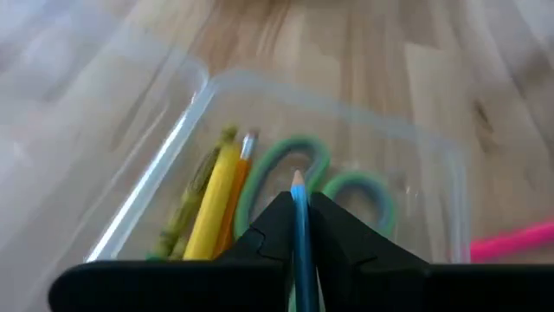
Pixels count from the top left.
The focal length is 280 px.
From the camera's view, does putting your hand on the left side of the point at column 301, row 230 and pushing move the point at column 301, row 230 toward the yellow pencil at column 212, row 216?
no

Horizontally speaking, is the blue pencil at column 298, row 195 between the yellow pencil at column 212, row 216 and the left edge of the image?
no

